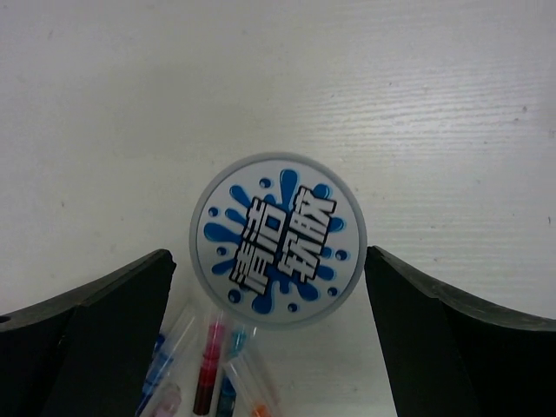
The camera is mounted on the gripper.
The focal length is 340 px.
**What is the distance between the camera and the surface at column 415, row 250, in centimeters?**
18.5 cm

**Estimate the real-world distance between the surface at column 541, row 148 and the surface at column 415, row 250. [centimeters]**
8.4 cm

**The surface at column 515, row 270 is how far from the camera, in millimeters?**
180 mm

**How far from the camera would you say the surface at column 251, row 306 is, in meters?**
0.123 m

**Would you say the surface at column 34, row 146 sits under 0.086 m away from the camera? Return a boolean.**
false

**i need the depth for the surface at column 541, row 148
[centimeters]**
17.8 cm

